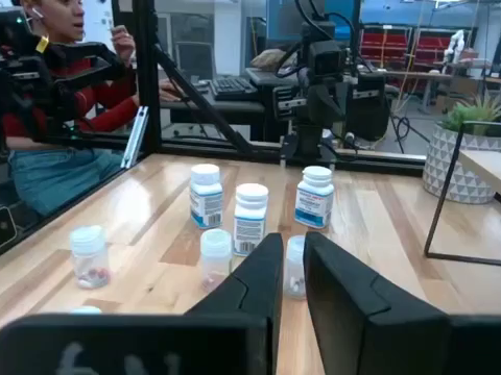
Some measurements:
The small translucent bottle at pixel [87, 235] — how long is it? 2.6 in.
